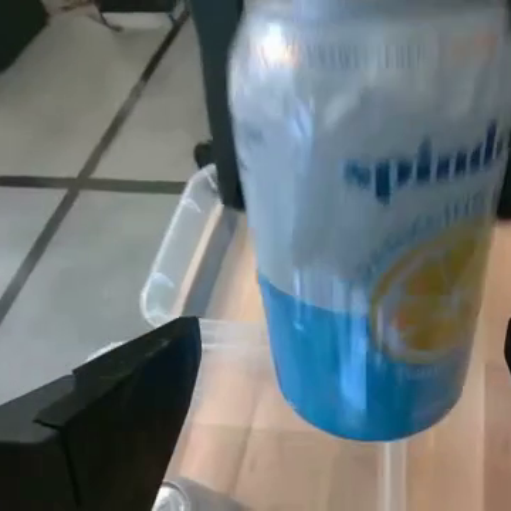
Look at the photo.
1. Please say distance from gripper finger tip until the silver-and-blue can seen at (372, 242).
About 1.0in from the silver-and-blue can seen at (372, 242).
